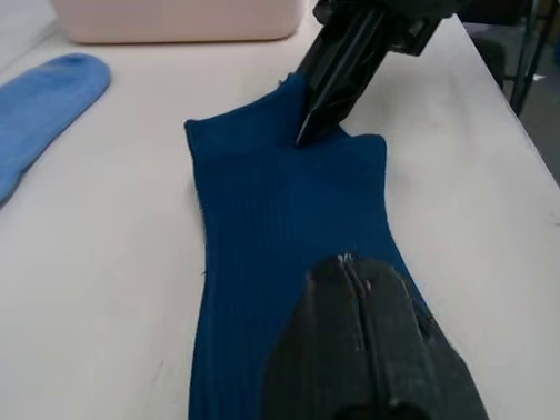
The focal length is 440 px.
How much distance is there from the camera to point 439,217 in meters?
0.199

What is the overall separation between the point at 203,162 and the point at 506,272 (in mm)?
145

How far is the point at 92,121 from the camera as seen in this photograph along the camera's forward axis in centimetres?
29.8

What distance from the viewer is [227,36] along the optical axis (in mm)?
387

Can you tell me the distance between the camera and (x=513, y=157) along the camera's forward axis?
233mm

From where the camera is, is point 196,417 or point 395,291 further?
point 196,417

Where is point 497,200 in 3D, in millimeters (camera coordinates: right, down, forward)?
(104, -5, 206)

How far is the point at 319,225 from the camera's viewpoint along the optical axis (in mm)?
187

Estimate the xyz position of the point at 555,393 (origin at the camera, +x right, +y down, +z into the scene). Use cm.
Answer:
(8.8, 5.9, 13.2)

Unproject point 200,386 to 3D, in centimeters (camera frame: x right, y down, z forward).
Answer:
(-2.5, 5.6, 14.0)

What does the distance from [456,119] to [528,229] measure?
101 millimetres

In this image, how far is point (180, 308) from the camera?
16.9 centimetres

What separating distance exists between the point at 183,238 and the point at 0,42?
0.368 m

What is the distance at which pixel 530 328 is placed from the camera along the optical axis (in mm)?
151

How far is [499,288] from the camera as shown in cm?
16.6

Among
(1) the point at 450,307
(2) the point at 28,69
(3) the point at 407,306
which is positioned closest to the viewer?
(3) the point at 407,306

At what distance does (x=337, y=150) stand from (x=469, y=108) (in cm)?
11.5

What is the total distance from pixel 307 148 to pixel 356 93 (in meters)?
0.036

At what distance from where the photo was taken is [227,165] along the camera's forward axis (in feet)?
0.707

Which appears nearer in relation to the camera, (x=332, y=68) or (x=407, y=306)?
(x=407, y=306)

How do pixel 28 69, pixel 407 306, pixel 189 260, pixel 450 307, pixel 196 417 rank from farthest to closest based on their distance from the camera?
pixel 28 69 > pixel 189 260 > pixel 450 307 > pixel 196 417 > pixel 407 306

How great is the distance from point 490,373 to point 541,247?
0.234ft

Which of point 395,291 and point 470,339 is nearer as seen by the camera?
point 395,291
